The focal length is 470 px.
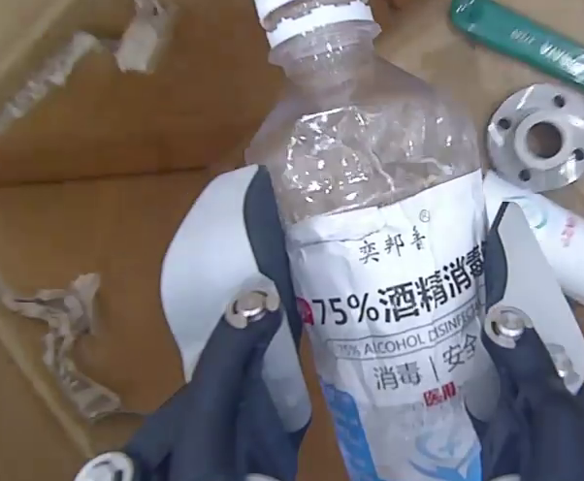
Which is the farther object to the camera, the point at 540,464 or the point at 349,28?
the point at 349,28

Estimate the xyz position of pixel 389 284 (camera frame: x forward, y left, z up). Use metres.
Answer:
(0.112, -0.024, -0.011)

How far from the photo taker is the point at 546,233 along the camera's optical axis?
0.220 m

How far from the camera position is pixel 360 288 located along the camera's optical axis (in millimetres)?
114

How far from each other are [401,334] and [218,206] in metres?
0.055

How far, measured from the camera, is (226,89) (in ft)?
0.729

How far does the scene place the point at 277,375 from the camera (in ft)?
0.336

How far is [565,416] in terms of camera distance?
70mm

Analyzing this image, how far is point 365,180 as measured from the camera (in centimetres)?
10.9

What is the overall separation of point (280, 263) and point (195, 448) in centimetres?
4.9

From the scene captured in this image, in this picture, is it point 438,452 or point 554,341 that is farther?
point 438,452

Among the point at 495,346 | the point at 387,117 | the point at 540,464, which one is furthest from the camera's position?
the point at 387,117

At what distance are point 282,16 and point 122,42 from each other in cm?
6.4

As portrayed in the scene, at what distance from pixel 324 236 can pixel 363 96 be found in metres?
0.036

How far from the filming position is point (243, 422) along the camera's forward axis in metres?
0.085

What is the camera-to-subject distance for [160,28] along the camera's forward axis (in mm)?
159

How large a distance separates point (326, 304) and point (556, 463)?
6.5cm

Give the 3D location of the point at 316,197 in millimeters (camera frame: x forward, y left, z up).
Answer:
(112, -6, 10)

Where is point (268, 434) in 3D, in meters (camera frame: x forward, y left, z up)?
(0.090, 0.004, -0.036)

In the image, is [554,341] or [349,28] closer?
[554,341]

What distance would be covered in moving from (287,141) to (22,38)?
8.5 cm

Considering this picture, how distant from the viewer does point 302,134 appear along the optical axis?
113mm

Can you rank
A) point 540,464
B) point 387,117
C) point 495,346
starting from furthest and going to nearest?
1. point 387,117
2. point 495,346
3. point 540,464
